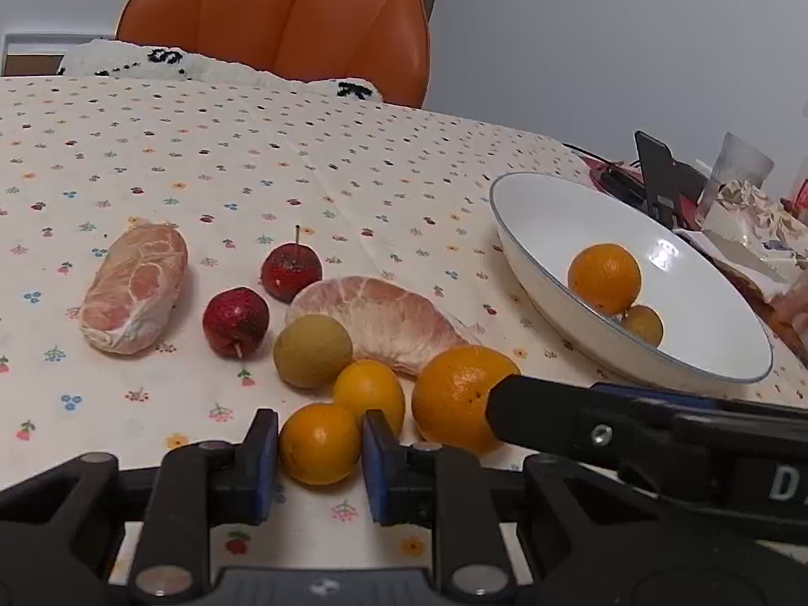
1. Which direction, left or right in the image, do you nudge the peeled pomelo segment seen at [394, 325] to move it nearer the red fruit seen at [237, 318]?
left
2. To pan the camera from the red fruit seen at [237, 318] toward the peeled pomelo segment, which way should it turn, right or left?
right
